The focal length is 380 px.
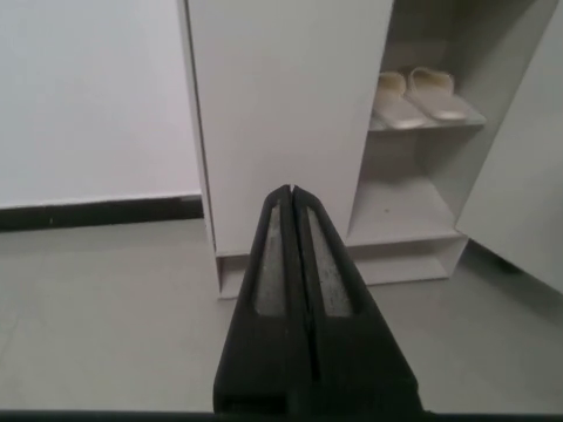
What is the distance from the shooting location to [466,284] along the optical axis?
79.9 cm

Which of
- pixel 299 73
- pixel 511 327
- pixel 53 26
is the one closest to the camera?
pixel 299 73

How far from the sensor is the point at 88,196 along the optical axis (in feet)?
2.699

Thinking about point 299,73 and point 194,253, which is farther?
point 194,253

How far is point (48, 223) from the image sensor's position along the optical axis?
83.8cm

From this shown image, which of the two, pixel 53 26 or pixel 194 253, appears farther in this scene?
pixel 194 253

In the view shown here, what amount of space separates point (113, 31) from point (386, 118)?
473mm

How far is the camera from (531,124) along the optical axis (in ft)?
1.805

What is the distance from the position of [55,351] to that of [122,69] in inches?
20.04

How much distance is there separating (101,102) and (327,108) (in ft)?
1.477

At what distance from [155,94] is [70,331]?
462 millimetres

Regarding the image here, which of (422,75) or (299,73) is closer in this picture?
(299,73)

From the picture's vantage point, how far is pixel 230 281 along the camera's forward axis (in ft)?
2.416

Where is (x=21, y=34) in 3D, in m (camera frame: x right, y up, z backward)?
(-0.431, 0.293, -0.612)

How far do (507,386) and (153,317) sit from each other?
24.40 inches

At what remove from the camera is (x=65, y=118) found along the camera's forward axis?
0.711m

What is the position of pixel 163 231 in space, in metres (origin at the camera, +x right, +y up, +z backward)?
(-0.271, -0.047, -0.864)

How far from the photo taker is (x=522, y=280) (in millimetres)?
811

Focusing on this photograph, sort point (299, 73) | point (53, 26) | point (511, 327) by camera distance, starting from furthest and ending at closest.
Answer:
point (511, 327)
point (53, 26)
point (299, 73)

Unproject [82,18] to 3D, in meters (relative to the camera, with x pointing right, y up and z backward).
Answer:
(-0.326, 0.317, -0.613)

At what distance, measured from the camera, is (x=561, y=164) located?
541 mm

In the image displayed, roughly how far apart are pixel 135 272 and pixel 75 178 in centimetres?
23.9

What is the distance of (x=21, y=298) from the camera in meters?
0.720
